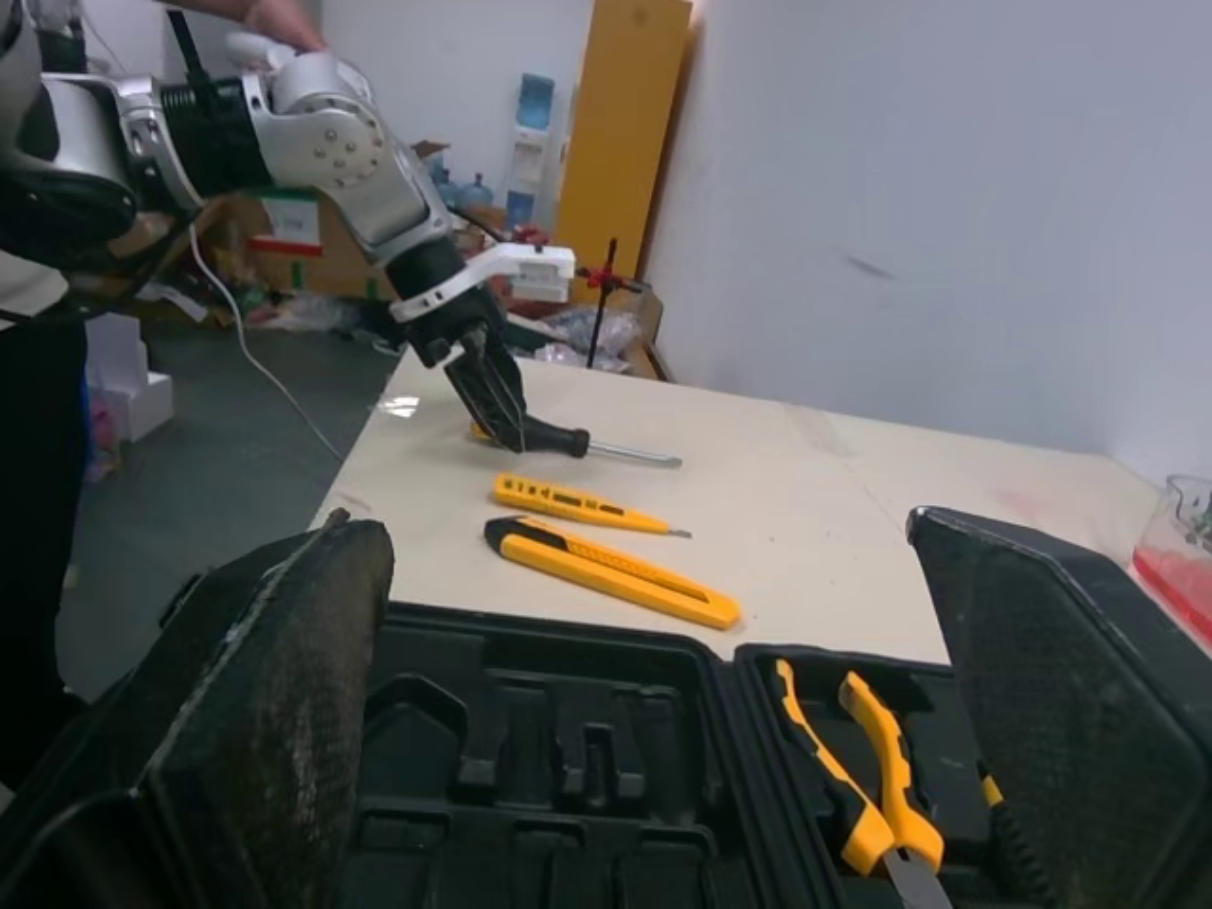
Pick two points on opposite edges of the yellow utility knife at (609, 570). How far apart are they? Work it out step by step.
Actual span ~ 14.2 cm
Opposite edges: (485, 526), (738, 616)
Apparent span = sqrt((738 - 485)**2 + (616 - 526)**2) = 269 px
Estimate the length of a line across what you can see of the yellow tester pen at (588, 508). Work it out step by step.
Actual span ~ 10.8 cm
Opposite edges: (495, 487), (669, 526)
Apparent span = sqrt((669 - 495)**2 + (526 - 487)**2) = 178 px
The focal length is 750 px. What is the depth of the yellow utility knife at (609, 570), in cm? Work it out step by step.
Distance = focal length * actual span / apparent span = 750 * 14.2 / 269 = 39.6 cm
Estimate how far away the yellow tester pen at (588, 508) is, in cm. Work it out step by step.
Distance = focal length * actual span / apparent span = 750 * 10.8 / 178 = 45.5 cm
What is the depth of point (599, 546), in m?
0.411
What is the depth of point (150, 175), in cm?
36.2
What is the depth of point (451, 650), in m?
0.295
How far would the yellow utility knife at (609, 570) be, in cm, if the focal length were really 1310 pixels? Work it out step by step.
Distance = focal length * actual span / apparent span = 1310 * 14.2 / 269 = 69.2 cm
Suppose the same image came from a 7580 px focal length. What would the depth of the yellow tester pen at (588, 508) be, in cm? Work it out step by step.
Distance = focal length * actual span / apparent span = 7580 * 10.8 / 178 = 459.9 cm
